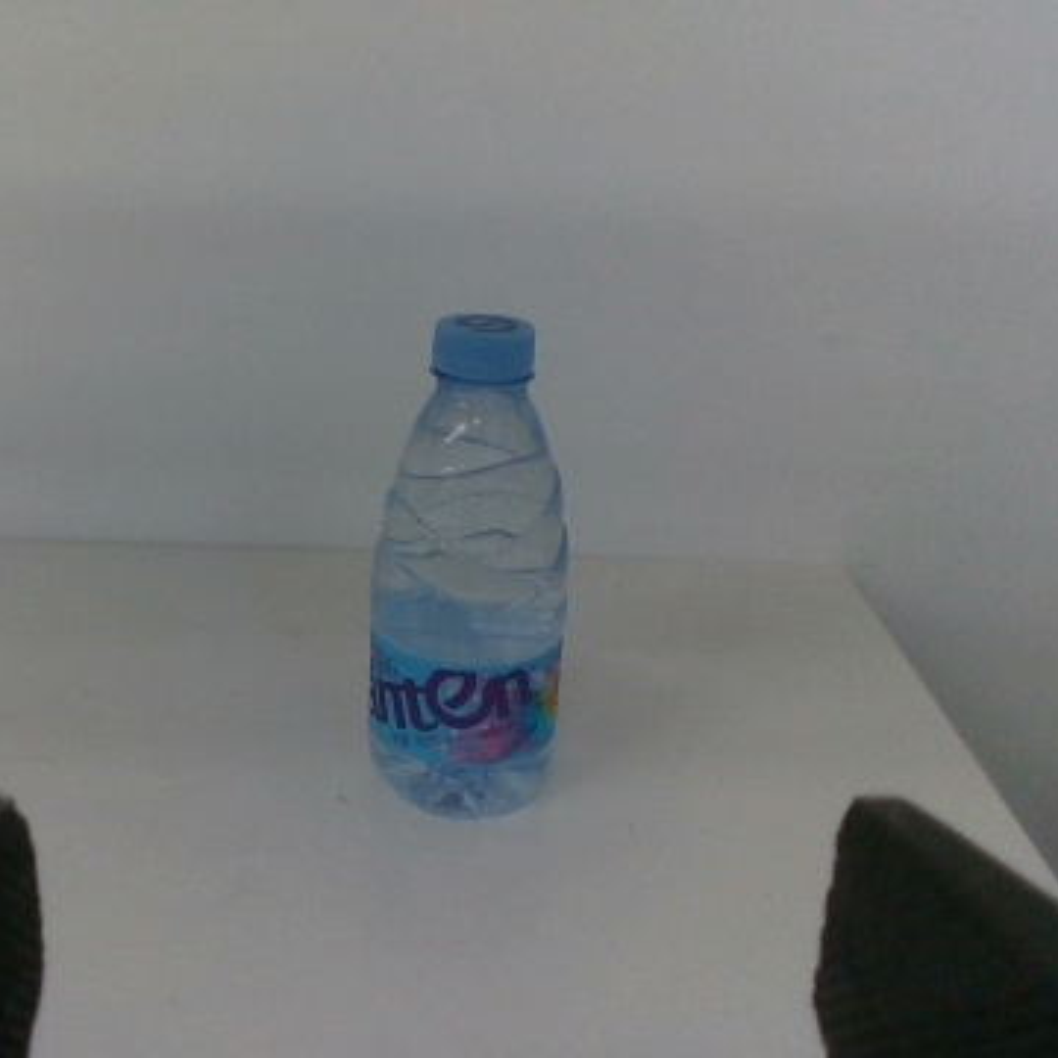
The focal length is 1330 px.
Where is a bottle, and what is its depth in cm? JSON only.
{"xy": [462, 574], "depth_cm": 43.2}
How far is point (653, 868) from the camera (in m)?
0.440
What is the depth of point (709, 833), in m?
0.459
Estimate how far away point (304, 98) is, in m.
0.597
